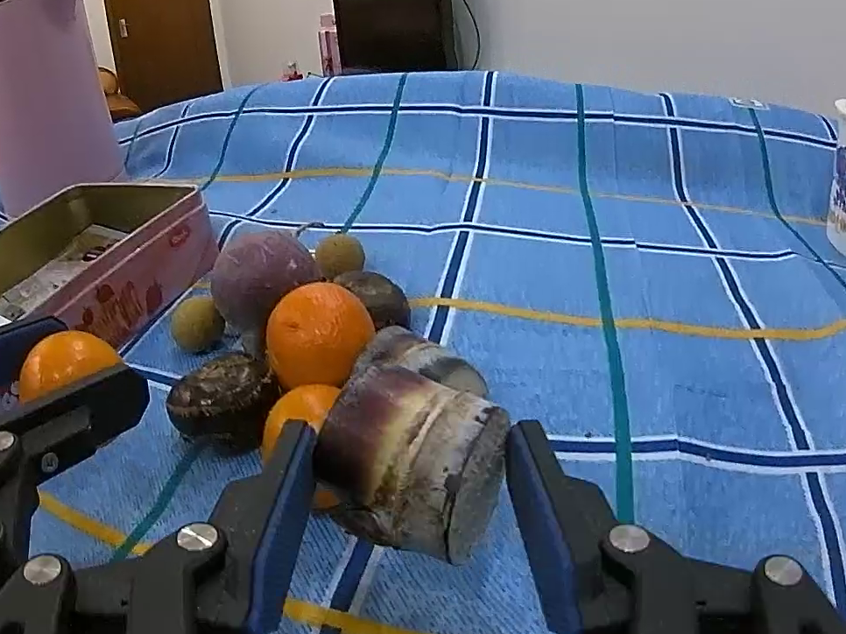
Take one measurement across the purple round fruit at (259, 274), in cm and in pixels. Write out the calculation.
Real size ≈ 4.6 cm
Endpoints: (218, 309), (298, 242)
Size in pixels = √((298 - 218)² + (309 - 242)²) = 104 px
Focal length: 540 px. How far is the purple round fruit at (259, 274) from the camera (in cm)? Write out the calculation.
Depth = focal length × real size / size in pixels = 540 × 4.6 / 104 = 23.9 cm
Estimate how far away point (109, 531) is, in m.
0.16
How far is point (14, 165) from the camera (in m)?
0.40
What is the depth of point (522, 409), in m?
0.20
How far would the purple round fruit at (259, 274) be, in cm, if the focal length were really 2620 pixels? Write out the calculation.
Depth = focal length × real size / size in pixels = 2620 × 4.6 / 104 = 115.9 cm
